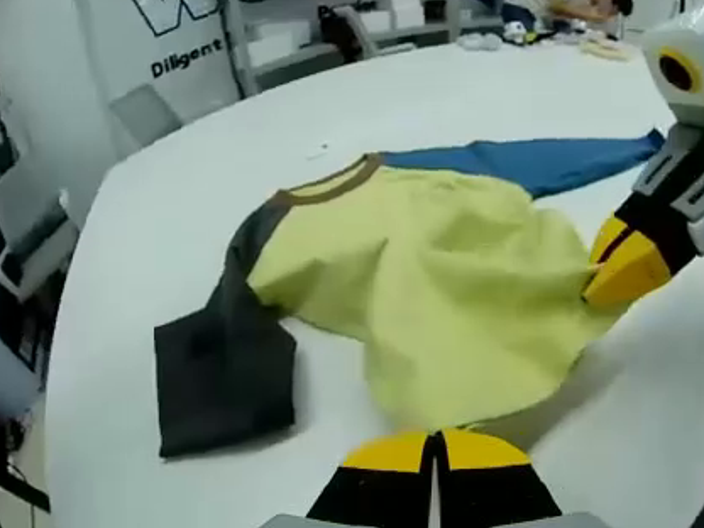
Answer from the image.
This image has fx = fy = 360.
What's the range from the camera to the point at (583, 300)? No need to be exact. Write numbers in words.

One hundred sixty-three millimetres.

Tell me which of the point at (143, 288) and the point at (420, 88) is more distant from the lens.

The point at (420, 88).

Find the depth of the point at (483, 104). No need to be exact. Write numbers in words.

Five hundred sixty-eight millimetres.

